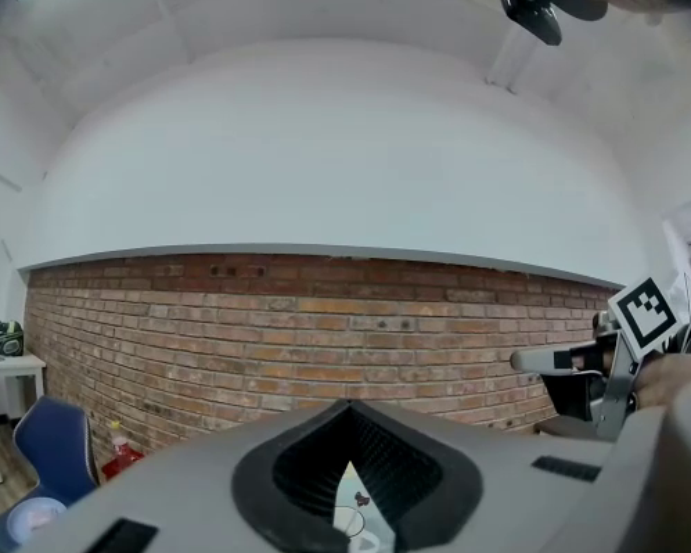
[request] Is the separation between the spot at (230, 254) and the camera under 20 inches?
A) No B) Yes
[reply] A)
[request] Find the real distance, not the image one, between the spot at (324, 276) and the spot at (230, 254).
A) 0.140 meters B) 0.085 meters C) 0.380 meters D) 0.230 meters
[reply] C)
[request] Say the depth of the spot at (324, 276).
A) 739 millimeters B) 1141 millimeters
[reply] A)
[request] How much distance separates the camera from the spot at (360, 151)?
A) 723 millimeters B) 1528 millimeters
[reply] A)
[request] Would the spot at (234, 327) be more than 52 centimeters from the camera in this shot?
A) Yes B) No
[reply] A)
